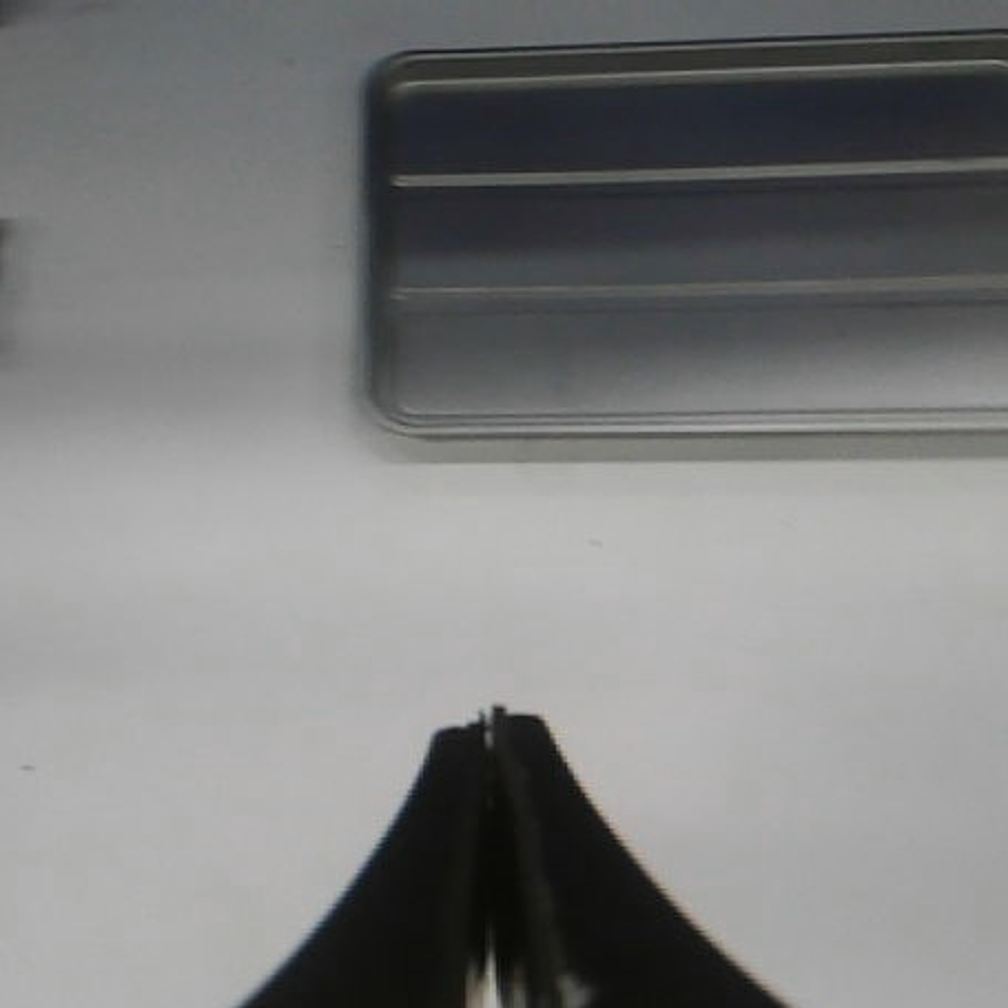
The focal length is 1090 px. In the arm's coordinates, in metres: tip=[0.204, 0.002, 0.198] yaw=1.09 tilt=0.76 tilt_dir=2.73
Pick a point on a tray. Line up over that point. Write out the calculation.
Tray: at (836, 233)
Spot straight below the gripper: (549, 904)
Gap right in the picture ≈ 0.103 m
Gap up in the picture ≈ 0.204 m
Picture right, in the arm's axes = (cos(yaw), sin(yaw)) = (cos(1.09), sin(1.09)) = (0.462, 0.887)
Picture up, in the arm's axes = (-sin(yaw), cos(yaw)) = (-0.887, 0.462)
Move = gap right × picture right + gap up × picture up = 0.103 × (0.462, 0.887) + 0.204 × (-0.887, 0.462) = (-0.133, 0.186) m
Goal = tip + move = (0.204, 0.002) + (-0.133, 0.186) = (0.071, 0.188) m
Length of the move = √((-0.133)² + 0.186²) = 0.229 m
Lined up before the move (within 0.02 m)? 0.229 ≥ 0.02, so no
